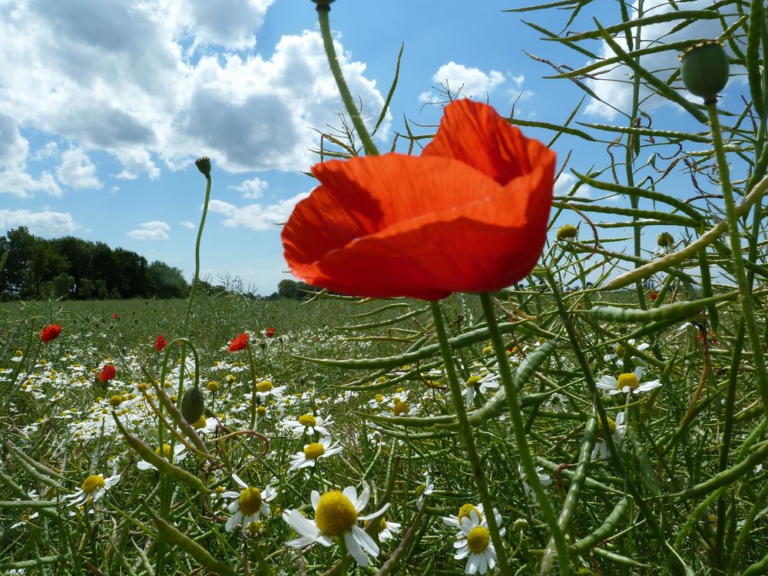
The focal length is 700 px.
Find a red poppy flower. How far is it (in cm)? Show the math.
Pixel: (427, 213)
Endpoints: (286, 256), (554, 176)
Size in the image = sqrt((554 - 286)^2 + (256 - 176)^2) = 280 px
Real size ≈ 6.1 cm
Depth = focal length * real size / size in the image = 700 * 6.1 / 280 = 15.2 cm
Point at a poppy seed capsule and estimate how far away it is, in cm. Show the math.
Pixel: (705, 69)
Endpoints: (705, 40), (705, 103)
Size in the image = 103 - 40 = 63 px
Real size ≈ 1.5 cm
Depth = focal length * real size / size in the image = 700 * 1.5 / 63 = 16.7 cm
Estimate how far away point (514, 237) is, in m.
0.14
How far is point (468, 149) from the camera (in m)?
0.17
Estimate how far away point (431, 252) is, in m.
0.14
